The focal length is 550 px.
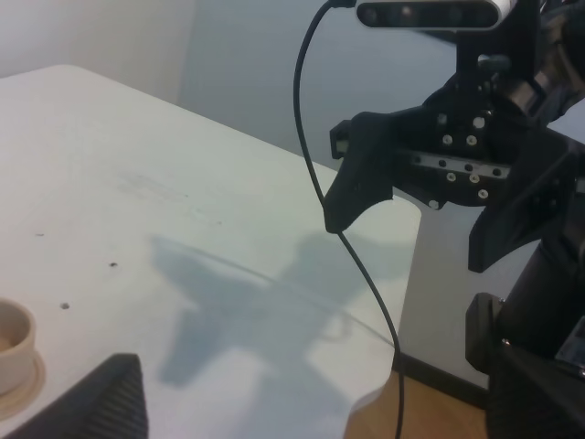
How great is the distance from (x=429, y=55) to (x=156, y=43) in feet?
1.816

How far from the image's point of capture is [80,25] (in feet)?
3.036

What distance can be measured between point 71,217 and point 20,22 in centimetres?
43.0

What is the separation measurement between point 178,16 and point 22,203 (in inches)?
29.26

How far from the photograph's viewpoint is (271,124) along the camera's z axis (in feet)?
4.204

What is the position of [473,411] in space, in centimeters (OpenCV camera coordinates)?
(51.0, 54.6, 158.1)

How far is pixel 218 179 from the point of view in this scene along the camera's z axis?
2.285ft

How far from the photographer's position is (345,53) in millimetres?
1188

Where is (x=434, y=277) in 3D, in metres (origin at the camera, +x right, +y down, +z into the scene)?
(0.362, 0.155, 1.425)

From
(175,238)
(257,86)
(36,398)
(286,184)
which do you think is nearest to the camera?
(36,398)

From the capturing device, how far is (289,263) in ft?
1.907

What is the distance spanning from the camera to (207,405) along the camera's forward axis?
0.392m

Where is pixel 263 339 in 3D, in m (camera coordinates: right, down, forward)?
(-0.024, 0.104, 0.472)

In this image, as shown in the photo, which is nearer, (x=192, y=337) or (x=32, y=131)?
(x=192, y=337)

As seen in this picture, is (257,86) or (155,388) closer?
(155,388)

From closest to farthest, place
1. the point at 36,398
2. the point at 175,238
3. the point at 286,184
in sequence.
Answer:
the point at 36,398 → the point at 175,238 → the point at 286,184

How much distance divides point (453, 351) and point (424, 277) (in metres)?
0.246

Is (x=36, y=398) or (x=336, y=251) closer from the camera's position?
(x=36, y=398)

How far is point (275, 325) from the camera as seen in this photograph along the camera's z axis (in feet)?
1.616

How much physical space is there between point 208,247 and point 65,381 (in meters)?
0.211

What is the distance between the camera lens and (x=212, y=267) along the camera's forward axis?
0.535 meters

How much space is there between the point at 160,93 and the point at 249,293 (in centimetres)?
82.5

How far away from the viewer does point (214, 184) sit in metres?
0.684
